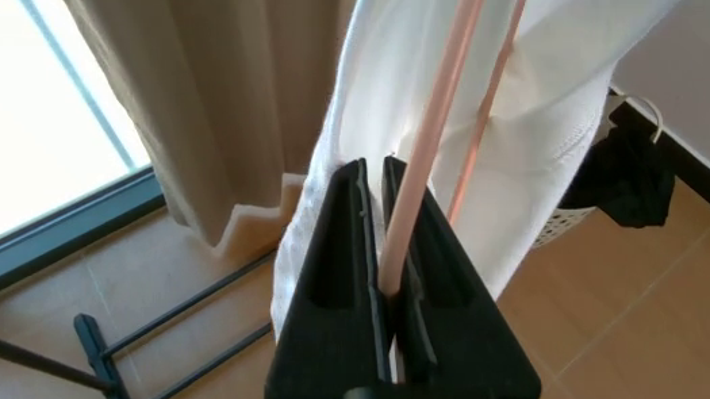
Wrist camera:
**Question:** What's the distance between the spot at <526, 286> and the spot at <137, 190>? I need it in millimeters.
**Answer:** 1116

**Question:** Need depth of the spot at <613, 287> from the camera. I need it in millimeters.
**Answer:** 1246

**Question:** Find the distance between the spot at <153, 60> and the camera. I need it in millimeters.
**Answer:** 646

